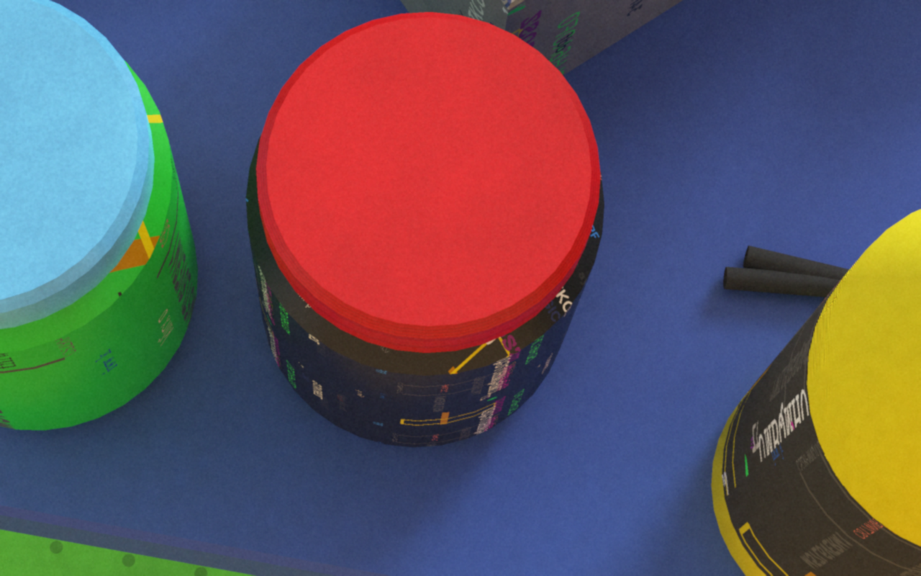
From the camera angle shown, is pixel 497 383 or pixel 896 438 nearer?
pixel 896 438

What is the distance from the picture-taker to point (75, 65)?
0.399m

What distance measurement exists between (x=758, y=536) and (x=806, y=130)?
112 mm

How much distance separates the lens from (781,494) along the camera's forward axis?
1.371 ft

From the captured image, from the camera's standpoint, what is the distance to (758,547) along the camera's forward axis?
45.4 centimetres

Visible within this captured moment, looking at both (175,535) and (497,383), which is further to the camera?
(175,535)

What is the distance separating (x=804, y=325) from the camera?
411mm

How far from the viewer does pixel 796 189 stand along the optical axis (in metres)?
0.505

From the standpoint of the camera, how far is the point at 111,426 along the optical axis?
1.577 ft

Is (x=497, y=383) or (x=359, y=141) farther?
(x=497, y=383)

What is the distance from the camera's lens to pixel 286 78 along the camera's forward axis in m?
0.506

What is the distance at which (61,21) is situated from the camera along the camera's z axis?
15.82 inches

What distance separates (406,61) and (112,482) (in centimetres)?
13.5

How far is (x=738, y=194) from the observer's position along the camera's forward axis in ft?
1.653

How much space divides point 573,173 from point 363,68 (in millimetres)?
46

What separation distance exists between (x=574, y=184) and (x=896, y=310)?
0.073 m

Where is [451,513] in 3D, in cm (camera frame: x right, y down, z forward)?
(-0.2, 5.2, 47.9)

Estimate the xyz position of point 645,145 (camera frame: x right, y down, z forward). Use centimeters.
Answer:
(4.5, -3.5, 50.6)

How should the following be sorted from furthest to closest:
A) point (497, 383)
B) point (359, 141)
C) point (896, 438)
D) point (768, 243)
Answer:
point (768, 243), point (497, 383), point (359, 141), point (896, 438)

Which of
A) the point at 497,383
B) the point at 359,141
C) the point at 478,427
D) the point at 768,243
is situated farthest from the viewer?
the point at 768,243

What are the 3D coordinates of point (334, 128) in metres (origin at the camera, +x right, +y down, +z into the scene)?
(-0.024, -0.031, 0.399)

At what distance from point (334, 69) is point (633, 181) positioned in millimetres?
122
